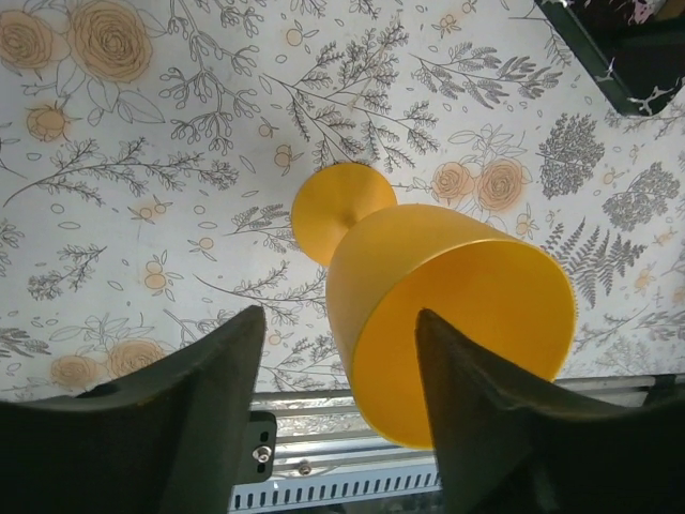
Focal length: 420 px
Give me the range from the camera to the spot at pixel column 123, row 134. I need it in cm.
About 23.3 cm
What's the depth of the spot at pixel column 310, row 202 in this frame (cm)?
About 27.3 cm
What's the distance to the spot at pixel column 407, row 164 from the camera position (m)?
About 0.281 m
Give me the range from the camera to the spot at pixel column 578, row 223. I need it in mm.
About 336 mm
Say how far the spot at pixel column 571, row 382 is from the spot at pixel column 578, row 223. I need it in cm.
About 17.6 cm
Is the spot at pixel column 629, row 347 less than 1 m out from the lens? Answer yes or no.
Yes
